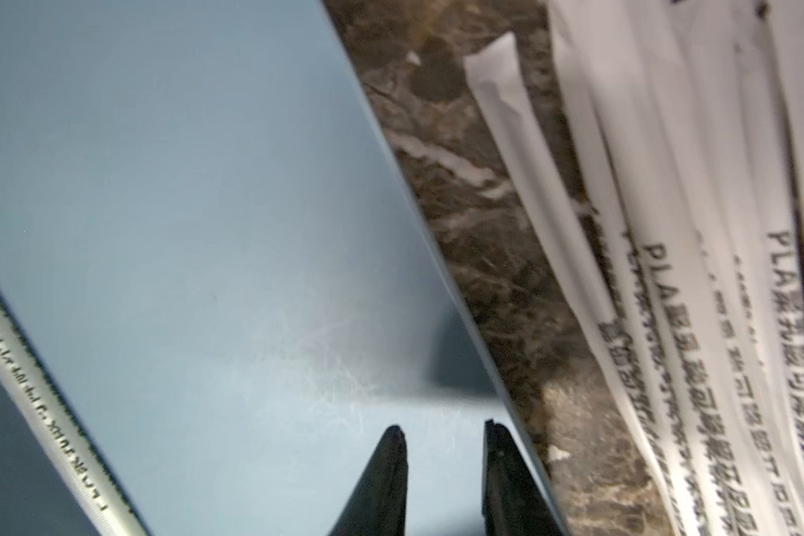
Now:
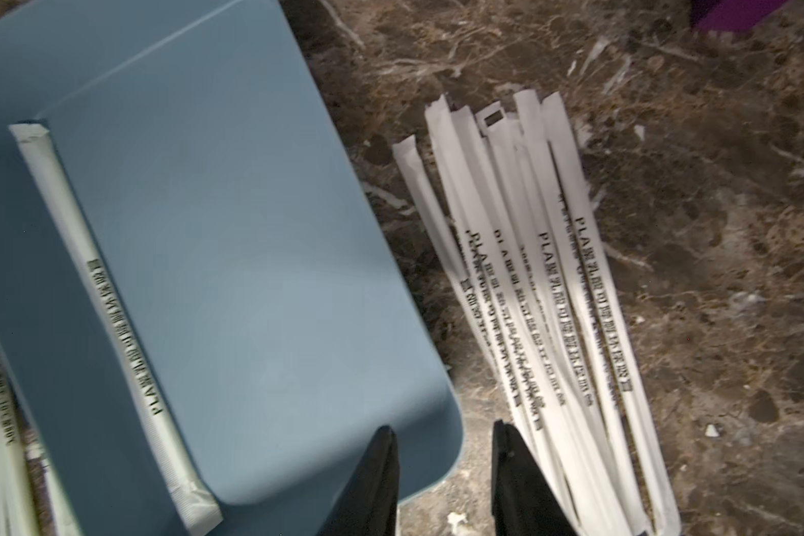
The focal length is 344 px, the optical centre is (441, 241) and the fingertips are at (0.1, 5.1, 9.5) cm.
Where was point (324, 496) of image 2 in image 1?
out of view
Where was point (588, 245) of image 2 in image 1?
out of view
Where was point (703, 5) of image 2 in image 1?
out of view
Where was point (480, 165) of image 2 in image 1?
[666, 92]
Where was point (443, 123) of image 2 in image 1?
out of view
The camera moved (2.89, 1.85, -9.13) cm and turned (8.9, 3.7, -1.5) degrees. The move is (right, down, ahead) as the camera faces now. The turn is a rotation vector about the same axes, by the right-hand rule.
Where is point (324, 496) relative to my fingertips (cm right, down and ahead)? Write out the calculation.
Same point in image 1: out of view, so can't triangulate
Depth: about 18.3 cm
Right of the camera: about -6.2 cm
Down from the camera: about 12.6 cm
Offset = (right, down, depth) - fingertips = (-6.2, 12.6, 18.3) - (0.1, 5.1, 9.5) = (-6.3, 7.5, 8.8) cm
Between the fingers? no
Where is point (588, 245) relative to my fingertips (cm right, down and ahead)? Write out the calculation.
Same point in image 1: out of view, so can't triangulate
Depth: about 18.7 cm
Right of the camera = (x - centre x) * depth / focal length = (588 - 441) * 18.7 / 344 = 8.0 cm
Down from the camera = (y - centre y) * depth / focal length = (245 - 241) * 18.7 / 344 = 0.2 cm
Offset = (right, down, depth) - fingertips = (8.0, 0.2, 18.7) - (0.1, 5.1, 9.5) = (7.9, -4.9, 9.2) cm
Between the fingers? no
